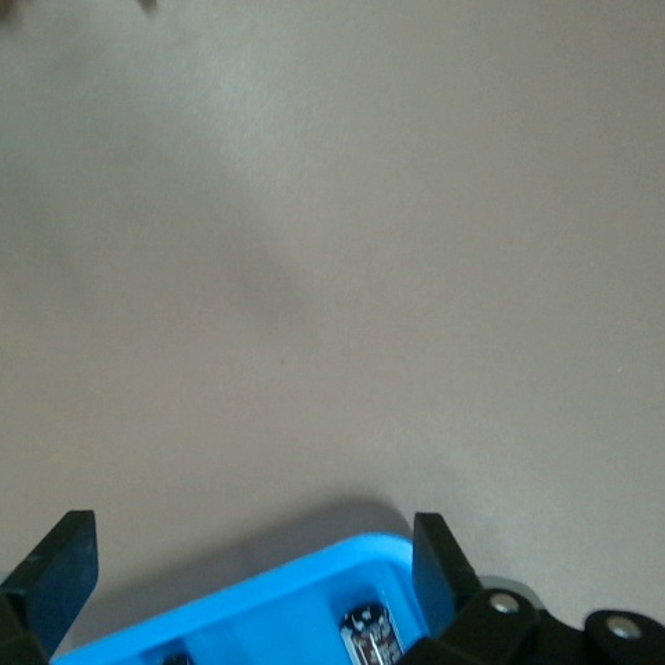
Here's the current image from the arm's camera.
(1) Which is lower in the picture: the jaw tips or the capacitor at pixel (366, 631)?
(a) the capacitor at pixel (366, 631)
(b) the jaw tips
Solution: (a) the capacitor at pixel (366, 631)
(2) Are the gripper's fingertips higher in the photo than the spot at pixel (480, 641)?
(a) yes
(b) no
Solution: (a) yes
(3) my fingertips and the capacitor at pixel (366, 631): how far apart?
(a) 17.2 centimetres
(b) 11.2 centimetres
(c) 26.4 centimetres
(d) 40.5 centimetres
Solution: (a) 17.2 centimetres
